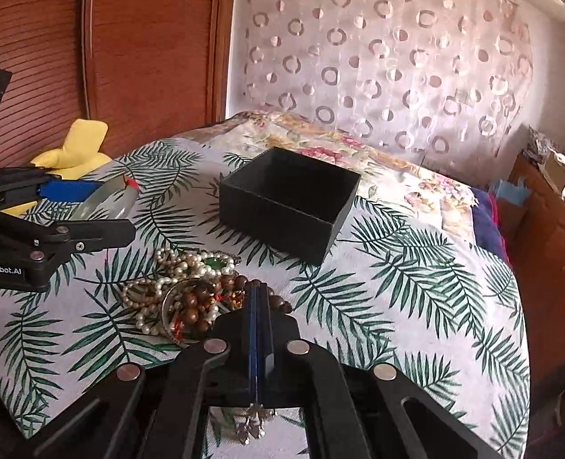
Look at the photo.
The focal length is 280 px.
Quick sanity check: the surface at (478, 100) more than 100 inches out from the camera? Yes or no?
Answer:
no
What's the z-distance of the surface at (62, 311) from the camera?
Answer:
approximately 18.6 centimetres
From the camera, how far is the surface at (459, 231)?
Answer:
approximately 90.0 centimetres
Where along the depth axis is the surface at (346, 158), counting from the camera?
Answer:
approximately 124.0 centimetres
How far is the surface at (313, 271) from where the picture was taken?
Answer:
approximately 28.0 centimetres
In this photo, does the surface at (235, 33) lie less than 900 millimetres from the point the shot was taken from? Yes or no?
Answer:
no
